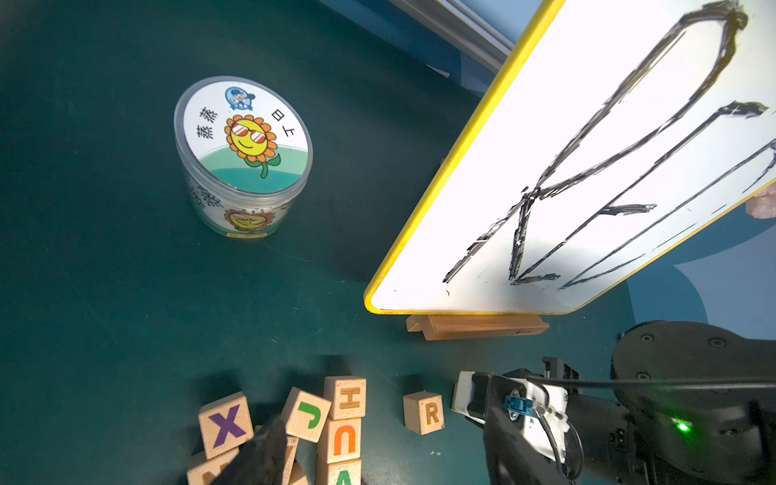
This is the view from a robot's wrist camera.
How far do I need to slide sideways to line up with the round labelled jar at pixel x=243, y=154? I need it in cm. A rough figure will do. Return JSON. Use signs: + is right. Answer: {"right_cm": -9}
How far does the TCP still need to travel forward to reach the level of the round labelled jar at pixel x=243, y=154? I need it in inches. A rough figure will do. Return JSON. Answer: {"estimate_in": 5}
